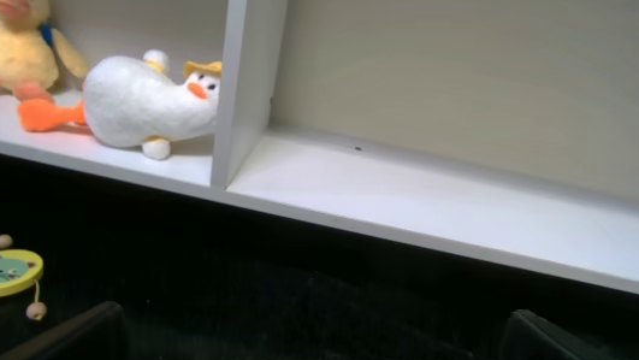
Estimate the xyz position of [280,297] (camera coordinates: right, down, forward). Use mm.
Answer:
(-33, 101, 335)

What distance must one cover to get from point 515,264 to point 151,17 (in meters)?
0.428

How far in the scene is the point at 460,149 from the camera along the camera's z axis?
1.577 ft

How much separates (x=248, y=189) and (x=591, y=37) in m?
0.390

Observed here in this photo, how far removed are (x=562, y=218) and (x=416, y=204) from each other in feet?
0.545

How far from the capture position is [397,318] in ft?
1.113

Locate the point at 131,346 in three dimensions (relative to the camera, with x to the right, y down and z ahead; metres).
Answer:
(-0.129, 0.114, 0.265)

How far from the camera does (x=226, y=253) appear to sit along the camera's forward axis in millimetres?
373

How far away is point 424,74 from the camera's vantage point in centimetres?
44.6

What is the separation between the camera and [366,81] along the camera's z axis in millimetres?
455

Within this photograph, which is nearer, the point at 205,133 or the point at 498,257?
the point at 498,257

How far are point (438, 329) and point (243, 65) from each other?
0.269 meters

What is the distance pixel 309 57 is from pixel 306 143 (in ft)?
0.322

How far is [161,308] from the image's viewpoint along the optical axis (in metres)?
0.299

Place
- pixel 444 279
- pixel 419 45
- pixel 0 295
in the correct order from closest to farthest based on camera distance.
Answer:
pixel 0 295
pixel 444 279
pixel 419 45

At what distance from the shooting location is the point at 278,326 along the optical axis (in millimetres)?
305

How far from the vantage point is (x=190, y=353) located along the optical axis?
10.60 inches

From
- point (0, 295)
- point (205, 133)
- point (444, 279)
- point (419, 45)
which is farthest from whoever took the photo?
point (419, 45)

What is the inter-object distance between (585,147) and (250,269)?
40.9cm

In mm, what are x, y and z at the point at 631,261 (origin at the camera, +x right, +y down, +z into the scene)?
(279, 73, 351)

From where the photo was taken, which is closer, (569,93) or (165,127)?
(165,127)

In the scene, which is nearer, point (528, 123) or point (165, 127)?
point (165, 127)

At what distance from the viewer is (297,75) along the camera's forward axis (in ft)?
1.503
